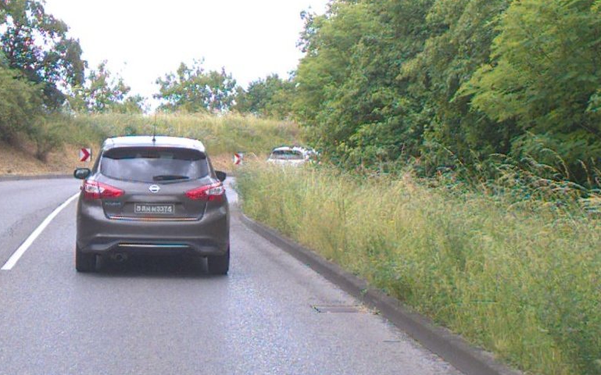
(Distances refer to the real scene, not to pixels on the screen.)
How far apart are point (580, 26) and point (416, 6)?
1047cm

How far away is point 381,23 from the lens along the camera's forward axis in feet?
93.5

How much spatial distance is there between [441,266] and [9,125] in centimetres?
3893

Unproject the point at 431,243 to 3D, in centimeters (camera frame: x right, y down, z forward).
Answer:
(113, 46, 1132)

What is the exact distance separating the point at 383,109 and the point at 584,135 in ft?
25.5

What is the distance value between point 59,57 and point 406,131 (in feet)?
127

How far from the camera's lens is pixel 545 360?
25.8 ft

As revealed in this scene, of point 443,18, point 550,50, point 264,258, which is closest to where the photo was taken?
point 550,50

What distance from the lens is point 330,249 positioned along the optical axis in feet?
51.0

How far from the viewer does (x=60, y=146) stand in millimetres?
51386

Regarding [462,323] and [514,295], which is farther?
[462,323]

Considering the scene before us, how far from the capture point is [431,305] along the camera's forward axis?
10.4 m

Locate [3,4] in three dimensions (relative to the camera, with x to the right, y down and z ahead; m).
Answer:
(-12.90, -7.60, 53.82)

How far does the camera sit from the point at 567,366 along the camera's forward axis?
7.53 m

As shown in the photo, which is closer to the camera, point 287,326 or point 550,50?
point 287,326

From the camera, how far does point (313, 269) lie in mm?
15142

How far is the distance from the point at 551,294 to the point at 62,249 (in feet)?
35.2

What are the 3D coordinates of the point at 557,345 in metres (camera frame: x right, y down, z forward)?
(1.47, 0.86, 7.56)

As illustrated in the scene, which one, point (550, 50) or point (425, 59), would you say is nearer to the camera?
point (550, 50)

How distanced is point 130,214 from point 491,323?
5.44 m

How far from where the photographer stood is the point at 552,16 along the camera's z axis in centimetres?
1314

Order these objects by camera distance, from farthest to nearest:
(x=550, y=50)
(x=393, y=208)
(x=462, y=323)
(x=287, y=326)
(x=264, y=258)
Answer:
(x=264, y=258), (x=393, y=208), (x=550, y=50), (x=287, y=326), (x=462, y=323)

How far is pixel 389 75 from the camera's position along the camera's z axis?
76.9ft
